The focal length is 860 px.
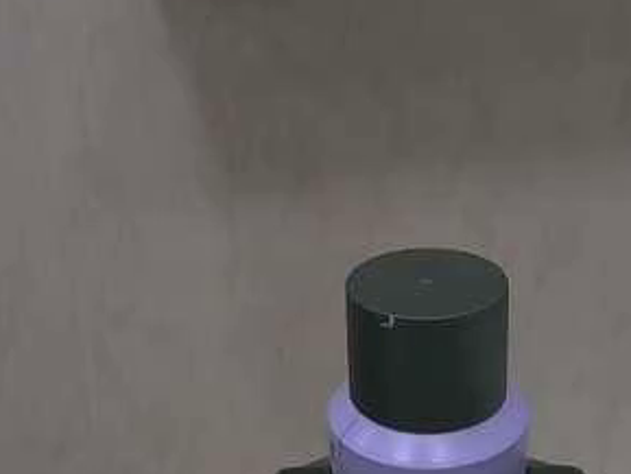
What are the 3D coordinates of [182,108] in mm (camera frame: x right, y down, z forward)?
(-70, -68, 469)

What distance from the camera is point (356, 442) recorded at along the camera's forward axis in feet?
0.592

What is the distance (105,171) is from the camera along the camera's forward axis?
1.605 feet

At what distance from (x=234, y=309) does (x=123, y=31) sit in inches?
6.27

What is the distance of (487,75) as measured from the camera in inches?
16.62

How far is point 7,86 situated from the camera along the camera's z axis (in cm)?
49.7

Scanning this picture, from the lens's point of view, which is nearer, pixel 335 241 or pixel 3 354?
pixel 335 241

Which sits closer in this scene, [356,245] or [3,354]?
[356,245]

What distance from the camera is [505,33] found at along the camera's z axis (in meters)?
0.416

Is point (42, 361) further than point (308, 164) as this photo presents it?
Yes

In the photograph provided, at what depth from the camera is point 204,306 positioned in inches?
19.25

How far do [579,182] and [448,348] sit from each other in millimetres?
274

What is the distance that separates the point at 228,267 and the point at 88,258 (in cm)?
8.5

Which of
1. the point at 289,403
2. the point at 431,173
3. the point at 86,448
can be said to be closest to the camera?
the point at 431,173

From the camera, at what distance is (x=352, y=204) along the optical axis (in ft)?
1.487

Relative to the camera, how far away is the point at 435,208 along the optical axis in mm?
441

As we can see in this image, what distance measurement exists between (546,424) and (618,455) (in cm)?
4.1

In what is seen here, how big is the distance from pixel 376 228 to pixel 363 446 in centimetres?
27.8

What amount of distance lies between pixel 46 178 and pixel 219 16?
13.8cm

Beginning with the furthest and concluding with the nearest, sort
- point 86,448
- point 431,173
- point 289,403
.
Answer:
1. point 86,448
2. point 289,403
3. point 431,173

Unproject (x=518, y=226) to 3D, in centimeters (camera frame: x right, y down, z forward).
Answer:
(10.3, -0.6, 43.2)

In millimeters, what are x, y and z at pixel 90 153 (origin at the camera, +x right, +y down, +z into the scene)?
(-123, -45, 490)

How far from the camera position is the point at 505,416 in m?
0.182
